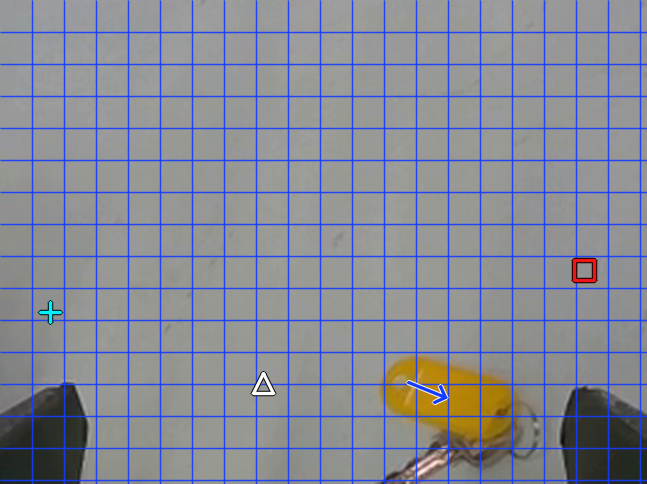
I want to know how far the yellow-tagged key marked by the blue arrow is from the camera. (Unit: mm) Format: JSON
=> {"result_mm": 303}
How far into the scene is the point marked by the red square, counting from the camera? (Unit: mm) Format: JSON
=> {"result_mm": 313}
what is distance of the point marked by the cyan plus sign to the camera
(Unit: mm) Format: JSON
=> {"result_mm": 393}
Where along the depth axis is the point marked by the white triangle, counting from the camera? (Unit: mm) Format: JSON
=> {"result_mm": 335}
